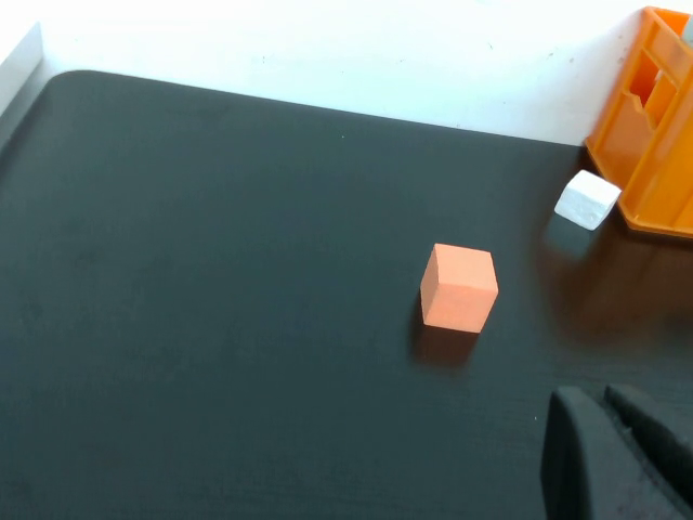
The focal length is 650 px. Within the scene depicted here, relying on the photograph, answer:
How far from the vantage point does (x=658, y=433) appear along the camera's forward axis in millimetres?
92

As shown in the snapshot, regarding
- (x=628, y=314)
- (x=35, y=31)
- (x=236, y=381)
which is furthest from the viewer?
(x=35, y=31)

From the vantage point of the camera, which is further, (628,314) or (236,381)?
(628,314)

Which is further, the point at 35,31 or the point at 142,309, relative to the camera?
the point at 35,31

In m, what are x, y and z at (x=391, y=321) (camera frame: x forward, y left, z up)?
(0.404, -0.030, -0.032)

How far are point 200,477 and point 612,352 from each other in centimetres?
26.6

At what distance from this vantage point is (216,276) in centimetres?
40.7

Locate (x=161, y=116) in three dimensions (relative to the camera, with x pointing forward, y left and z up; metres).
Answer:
(0.545, 0.150, 0.126)

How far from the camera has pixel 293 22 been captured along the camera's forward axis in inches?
22.27

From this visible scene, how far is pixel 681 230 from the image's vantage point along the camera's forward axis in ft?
1.734

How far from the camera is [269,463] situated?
0.315 meters

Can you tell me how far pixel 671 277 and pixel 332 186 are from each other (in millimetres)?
263

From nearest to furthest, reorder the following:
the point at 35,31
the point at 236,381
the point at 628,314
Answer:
the point at 236,381, the point at 628,314, the point at 35,31

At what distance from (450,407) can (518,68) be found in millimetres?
360

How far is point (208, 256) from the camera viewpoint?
1.382 feet

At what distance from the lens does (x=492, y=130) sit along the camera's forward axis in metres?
0.631

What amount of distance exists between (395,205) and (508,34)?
0.650 ft

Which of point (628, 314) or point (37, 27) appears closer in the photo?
point (628, 314)

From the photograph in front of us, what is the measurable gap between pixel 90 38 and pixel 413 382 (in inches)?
16.77

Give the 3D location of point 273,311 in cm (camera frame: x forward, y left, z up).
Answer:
(39.3, 4.2, -2.6)

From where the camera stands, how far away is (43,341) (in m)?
0.347

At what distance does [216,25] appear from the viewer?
56.8cm

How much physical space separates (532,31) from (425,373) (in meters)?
0.350
